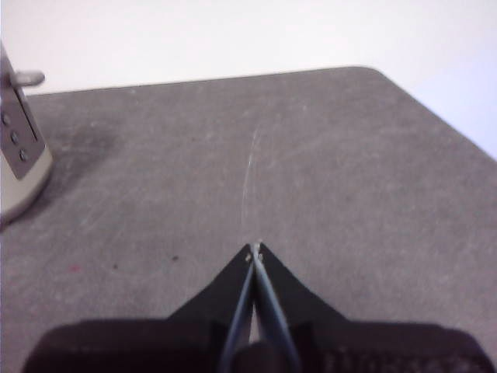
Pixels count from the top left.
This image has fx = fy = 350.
Prompt: In this wrist-cam shot, is the button @ x=29, y=78 right of the fingers?
Response: No

Prompt: What advance is still needed to bring the fingertips level with the button @ x=29, y=78? A rough figure will do. Answer in a sentence.
Response: The button @ x=29, y=78 is 269 millimeters ahead.

Prompt: How far is the button @ x=29, y=78 from the tool's pointing line, up or down, in the wrist camera image? A rough figure will do. Tell me briefly.
Response: Roughly 45 millimeters up.

